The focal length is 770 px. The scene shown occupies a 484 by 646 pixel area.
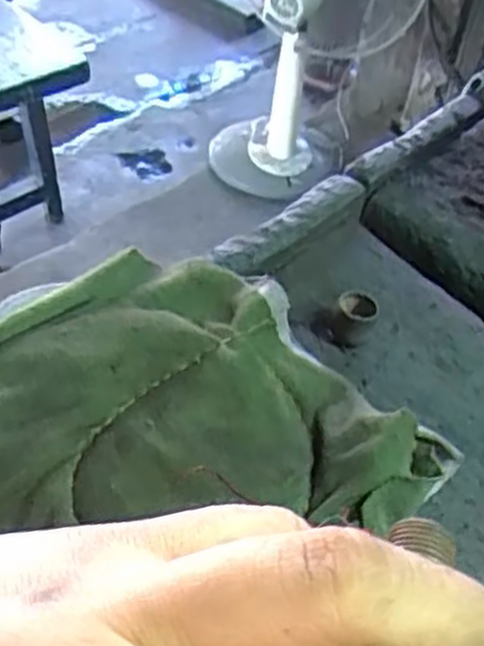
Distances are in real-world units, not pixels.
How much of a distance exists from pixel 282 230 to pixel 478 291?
0.264 feet

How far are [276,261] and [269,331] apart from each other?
4.2 centimetres

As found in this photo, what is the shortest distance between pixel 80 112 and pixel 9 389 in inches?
100.39

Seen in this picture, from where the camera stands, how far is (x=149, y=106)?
2.473 meters

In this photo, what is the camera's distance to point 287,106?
1768 mm

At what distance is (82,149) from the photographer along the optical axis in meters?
2.286

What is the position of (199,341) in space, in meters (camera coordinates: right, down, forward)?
(-0.013, 0.007, 0.242)

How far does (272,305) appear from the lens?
0.822 ft

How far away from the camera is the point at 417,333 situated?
27.5 centimetres

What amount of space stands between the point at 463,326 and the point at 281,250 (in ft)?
0.232

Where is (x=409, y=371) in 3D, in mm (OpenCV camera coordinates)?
(59, 18, 267)

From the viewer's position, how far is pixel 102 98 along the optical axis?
2.536 meters

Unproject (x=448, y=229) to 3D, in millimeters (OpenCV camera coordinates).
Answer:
(81, -34, 309)

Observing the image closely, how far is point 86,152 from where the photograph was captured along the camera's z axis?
90.11 inches

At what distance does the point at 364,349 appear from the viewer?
0.270 meters

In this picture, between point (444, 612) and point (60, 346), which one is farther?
point (60, 346)

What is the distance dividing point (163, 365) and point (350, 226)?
0.109 meters

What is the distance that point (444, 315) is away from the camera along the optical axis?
280 mm

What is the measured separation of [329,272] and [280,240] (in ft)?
0.069
